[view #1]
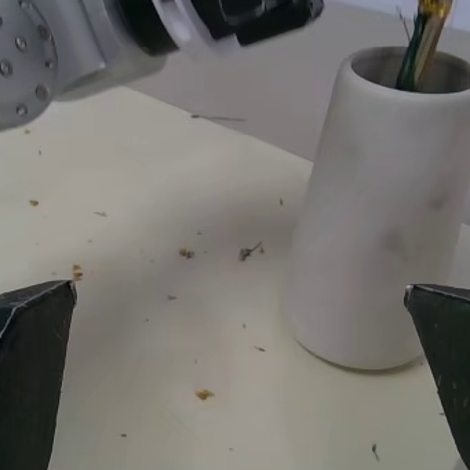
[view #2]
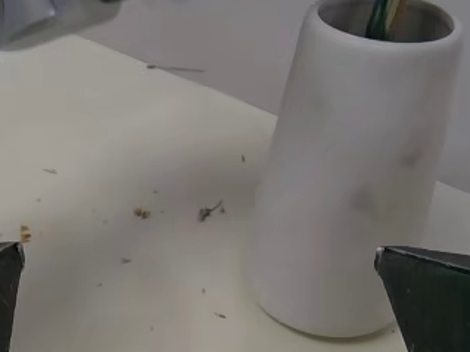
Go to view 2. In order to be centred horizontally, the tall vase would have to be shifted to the left.
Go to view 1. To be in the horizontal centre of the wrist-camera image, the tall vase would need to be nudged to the left.
